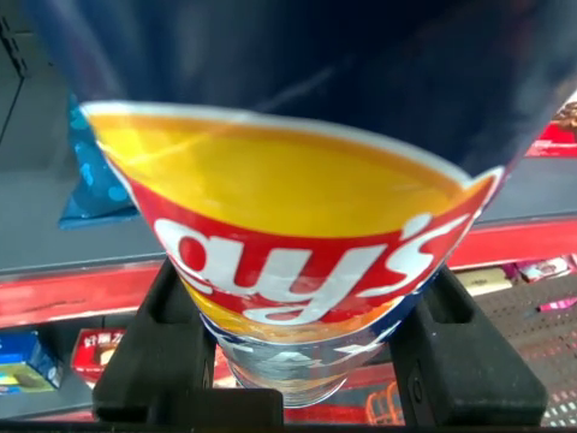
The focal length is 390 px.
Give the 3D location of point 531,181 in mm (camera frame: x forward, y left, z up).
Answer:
(426, -255, 37)

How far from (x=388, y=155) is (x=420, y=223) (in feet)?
0.044

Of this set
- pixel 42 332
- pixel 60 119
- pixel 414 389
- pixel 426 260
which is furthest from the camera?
pixel 42 332

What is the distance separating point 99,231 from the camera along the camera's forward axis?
32.3cm

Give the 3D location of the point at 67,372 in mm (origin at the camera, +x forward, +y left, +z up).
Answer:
(613, 357, -252)

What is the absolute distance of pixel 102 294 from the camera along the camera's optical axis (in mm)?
310

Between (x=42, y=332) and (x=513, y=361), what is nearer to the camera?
(x=513, y=361)

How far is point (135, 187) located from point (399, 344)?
72mm

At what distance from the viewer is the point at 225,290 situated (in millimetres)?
63

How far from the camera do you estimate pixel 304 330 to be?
0.072 meters

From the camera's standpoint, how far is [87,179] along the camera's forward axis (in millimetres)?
300

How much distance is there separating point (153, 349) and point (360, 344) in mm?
42

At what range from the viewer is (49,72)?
0.446 m

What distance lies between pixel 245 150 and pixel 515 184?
44.7 cm

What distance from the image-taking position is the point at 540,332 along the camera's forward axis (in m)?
0.465

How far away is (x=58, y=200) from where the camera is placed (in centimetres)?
33.9

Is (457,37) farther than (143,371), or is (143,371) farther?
(143,371)

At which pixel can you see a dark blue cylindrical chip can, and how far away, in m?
(296, 227), 0.049 m
